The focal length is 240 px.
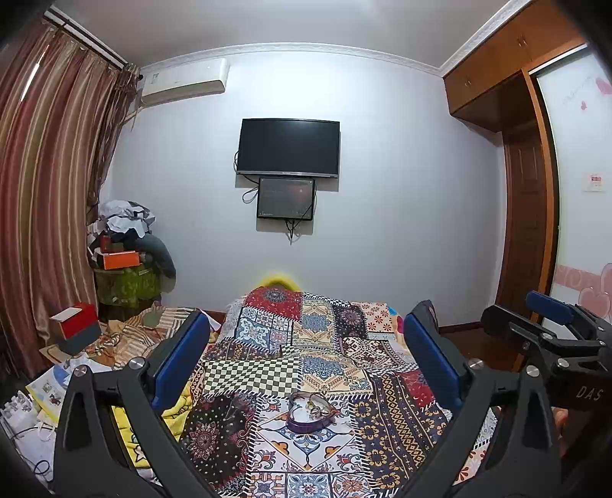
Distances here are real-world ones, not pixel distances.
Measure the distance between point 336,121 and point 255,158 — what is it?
2.171 ft

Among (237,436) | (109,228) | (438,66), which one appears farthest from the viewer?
(438,66)

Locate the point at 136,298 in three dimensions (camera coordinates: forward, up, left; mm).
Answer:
(1309, -358, 1199)

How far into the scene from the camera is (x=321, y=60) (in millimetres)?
1559

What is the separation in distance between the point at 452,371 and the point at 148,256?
1.856 meters

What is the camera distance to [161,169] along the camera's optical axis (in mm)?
1623

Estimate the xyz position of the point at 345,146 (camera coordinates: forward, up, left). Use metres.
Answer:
(1.654, 0.765, -0.292)

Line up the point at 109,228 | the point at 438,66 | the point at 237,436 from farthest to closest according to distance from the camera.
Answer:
1. the point at 438,66
2. the point at 109,228
3. the point at 237,436

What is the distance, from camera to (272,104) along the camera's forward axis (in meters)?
1.599

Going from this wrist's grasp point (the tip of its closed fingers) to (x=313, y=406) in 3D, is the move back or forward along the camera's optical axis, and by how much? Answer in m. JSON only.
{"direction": "forward", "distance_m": 0.279}

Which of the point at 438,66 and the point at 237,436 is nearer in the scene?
the point at 237,436

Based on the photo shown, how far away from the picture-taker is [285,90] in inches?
62.42

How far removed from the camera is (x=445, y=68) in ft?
4.786

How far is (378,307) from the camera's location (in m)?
1.072

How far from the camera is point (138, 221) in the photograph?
139.4 centimetres

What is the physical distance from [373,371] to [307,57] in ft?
7.303

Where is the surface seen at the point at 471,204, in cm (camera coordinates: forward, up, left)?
(172.8, 38.8, -149.0)

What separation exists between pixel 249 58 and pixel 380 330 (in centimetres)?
227.1

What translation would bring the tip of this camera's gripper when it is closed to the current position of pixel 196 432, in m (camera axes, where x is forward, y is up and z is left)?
(0.217, -0.365, 0.239)

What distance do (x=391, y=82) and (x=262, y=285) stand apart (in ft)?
6.700

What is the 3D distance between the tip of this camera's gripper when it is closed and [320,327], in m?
0.843

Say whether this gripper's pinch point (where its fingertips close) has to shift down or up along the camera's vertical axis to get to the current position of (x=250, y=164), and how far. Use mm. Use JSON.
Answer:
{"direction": "up", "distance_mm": 632}

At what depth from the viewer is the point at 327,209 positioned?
170.6 centimetres

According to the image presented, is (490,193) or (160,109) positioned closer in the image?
(160,109)

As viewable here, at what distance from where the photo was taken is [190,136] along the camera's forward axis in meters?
1.605

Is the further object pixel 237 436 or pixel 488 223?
pixel 488 223

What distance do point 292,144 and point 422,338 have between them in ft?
5.526
